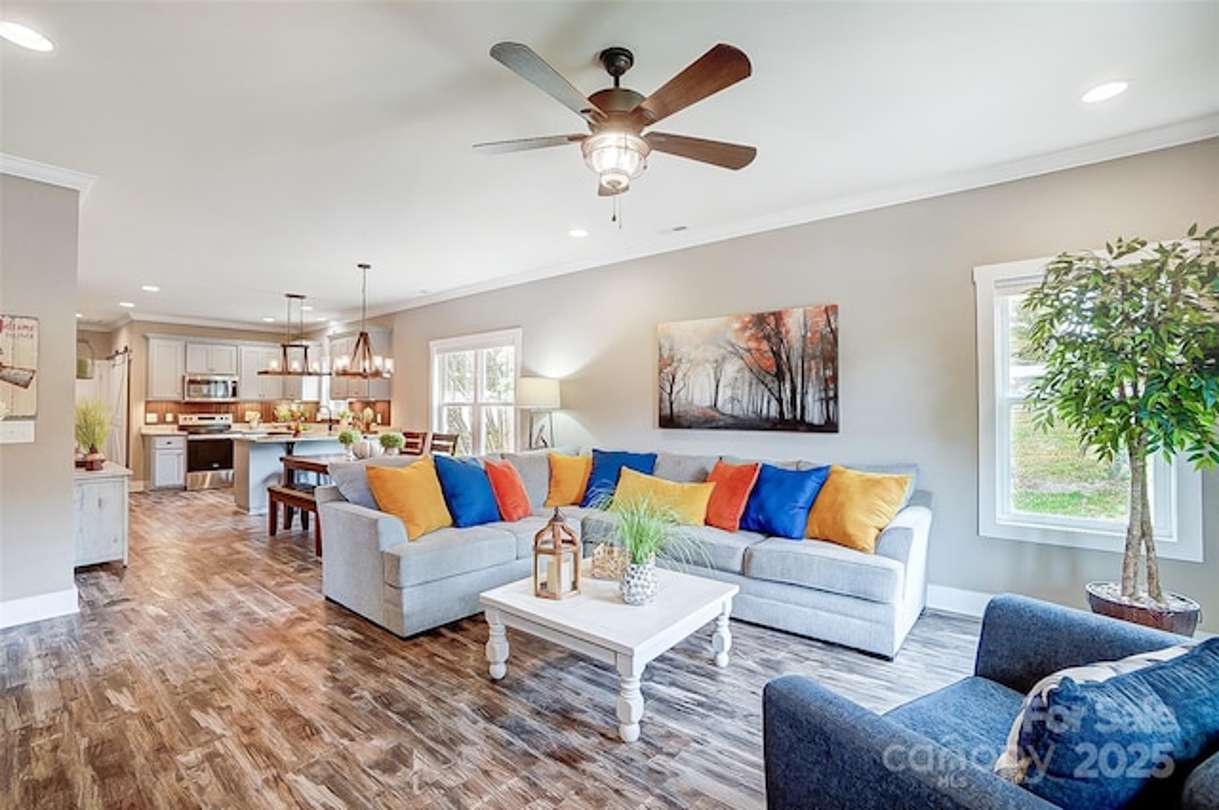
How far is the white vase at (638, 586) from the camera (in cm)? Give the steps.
Opposite edges: (638, 562), (638, 606)
Real size: about 19.5 cm
Size in pixels = 606 - 562 = 44 px
Focal length: about 550 px
Depth = focal length * real size / size in pixels = 550 * 19.5 / 44 = 243.8 cm
